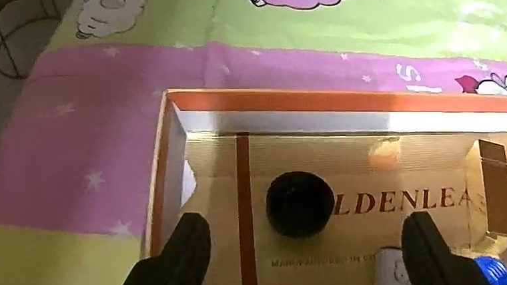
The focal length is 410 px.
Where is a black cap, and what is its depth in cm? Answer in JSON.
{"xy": [299, 203], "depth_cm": 17.7}
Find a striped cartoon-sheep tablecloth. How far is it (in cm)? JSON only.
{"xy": [314, 22], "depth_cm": 28.5}
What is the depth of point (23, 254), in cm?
14.7
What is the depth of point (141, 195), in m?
0.181
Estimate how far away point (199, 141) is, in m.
0.204
